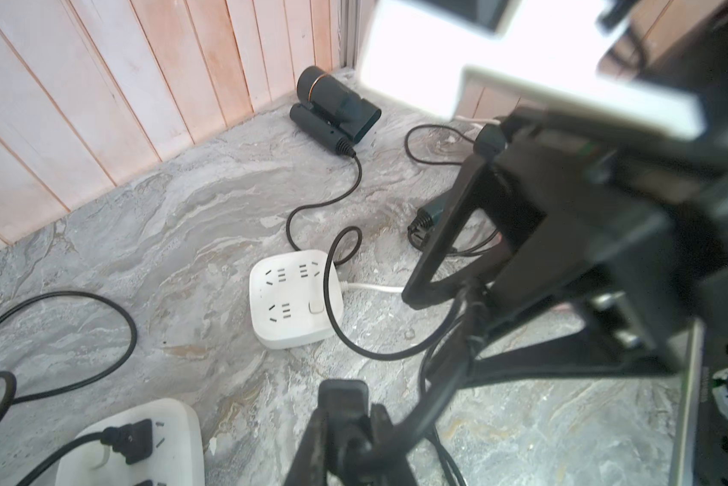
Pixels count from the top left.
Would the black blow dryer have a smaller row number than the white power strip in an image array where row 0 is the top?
yes
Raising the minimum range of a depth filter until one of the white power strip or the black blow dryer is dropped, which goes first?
the white power strip
